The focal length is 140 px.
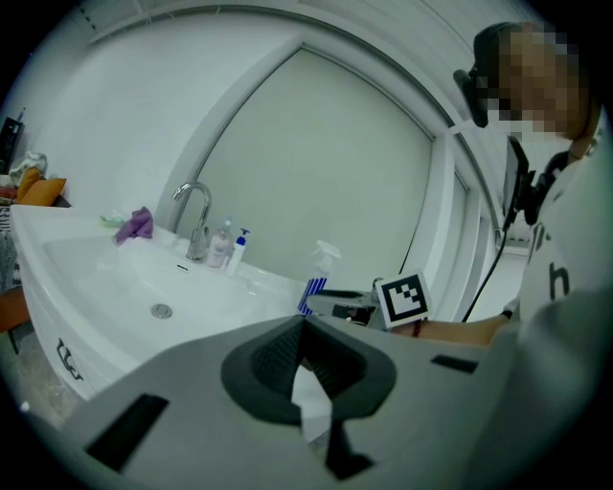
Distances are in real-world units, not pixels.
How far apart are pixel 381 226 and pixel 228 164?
102.1 cm

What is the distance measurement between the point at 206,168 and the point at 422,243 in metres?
1.54

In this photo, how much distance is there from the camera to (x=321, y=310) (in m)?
0.23

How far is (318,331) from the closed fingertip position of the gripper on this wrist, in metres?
0.02

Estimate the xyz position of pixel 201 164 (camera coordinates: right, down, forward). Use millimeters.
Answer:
(-540, -425, 611)

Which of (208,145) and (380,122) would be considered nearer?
(208,145)

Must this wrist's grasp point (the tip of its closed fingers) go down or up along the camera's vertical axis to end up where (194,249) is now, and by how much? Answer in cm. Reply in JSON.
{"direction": "up", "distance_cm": 3.6}

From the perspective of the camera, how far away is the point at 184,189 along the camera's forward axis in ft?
1.07

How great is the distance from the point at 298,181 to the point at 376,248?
26.78 inches

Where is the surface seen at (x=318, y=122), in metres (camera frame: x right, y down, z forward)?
(0.089, -0.763, 0.739)

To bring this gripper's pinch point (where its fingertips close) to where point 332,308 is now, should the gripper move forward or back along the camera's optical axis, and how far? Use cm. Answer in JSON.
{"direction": "forward", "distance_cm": 11.3}

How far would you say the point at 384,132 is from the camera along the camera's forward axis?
0.86 metres

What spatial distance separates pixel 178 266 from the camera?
15.43 inches

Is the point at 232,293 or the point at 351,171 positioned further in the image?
the point at 351,171

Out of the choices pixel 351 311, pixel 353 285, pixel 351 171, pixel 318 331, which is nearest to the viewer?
pixel 318 331

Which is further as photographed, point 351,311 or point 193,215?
point 193,215

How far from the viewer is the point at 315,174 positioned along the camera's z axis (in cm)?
77.3

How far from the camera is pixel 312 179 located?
77.2cm

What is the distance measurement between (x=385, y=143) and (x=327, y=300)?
121.3 cm

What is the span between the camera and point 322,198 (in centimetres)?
79.9

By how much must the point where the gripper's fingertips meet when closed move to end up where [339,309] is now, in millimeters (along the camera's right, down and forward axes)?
(49, 51, 106)

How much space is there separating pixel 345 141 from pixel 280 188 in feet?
1.76

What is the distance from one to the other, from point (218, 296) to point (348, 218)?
2.537 ft

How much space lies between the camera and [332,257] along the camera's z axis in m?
0.45

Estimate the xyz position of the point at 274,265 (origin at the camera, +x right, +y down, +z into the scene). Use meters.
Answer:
(-0.162, 0.116, 0.774)

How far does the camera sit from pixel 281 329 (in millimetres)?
83

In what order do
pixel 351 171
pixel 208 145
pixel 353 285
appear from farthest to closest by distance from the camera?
pixel 353 285 > pixel 351 171 > pixel 208 145
